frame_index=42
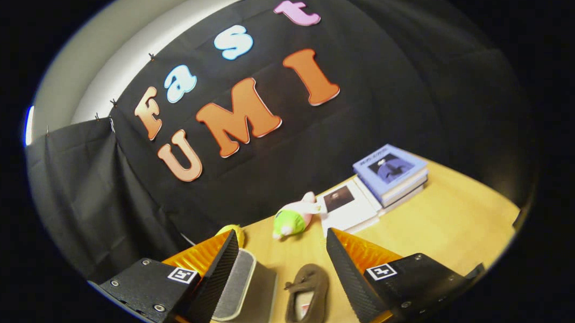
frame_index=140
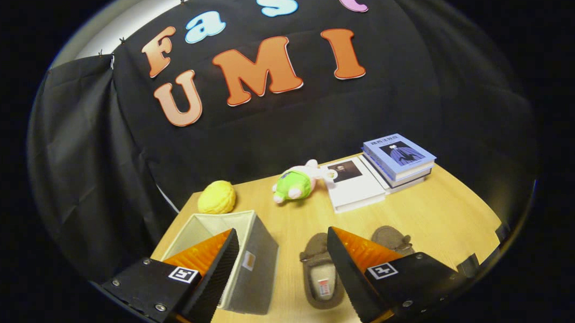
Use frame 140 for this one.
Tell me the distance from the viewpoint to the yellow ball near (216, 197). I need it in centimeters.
About 60 cm
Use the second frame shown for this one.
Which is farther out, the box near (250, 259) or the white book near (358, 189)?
The white book
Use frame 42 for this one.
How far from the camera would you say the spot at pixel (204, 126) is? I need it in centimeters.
About 82 cm
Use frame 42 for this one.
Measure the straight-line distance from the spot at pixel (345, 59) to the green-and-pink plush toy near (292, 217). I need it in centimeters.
About 80 cm
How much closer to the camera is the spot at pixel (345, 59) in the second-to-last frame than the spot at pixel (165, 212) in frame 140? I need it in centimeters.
29 cm
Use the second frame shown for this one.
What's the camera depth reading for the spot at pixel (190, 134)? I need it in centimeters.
About 83 cm
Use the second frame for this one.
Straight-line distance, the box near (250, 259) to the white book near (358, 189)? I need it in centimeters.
About 38 cm
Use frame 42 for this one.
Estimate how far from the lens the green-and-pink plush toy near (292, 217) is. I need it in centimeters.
About 53 cm
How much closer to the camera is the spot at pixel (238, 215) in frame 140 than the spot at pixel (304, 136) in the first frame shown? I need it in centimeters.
44 cm
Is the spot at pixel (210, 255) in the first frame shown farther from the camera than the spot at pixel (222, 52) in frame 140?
Nope
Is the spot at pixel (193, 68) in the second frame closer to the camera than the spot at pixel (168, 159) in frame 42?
Yep
